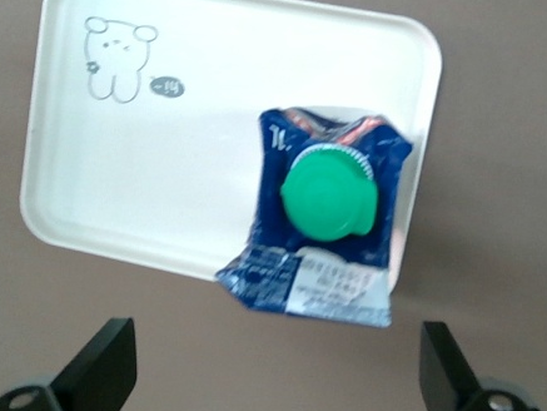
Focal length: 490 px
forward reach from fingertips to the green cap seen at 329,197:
6 mm.
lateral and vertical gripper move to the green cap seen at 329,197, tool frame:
Right: 16 mm; up: 46 mm.
